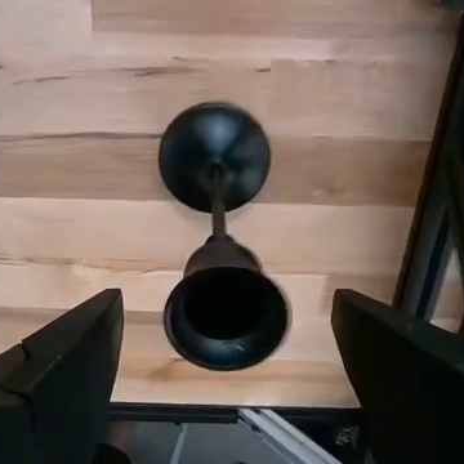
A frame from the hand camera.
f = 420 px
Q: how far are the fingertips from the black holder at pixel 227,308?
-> 8 mm.
